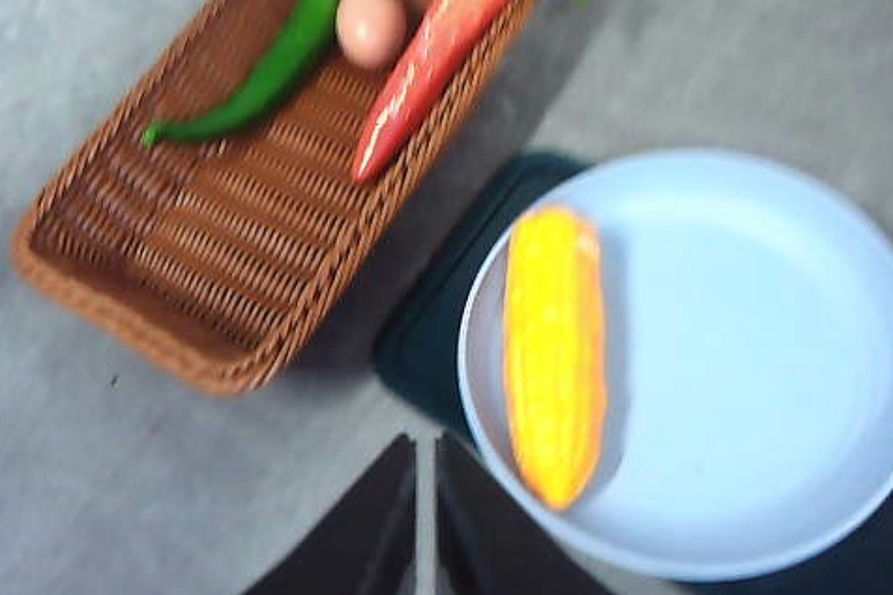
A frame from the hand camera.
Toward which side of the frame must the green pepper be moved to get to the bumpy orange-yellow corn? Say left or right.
right
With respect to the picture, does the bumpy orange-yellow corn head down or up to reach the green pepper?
up
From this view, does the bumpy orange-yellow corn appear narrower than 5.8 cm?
yes
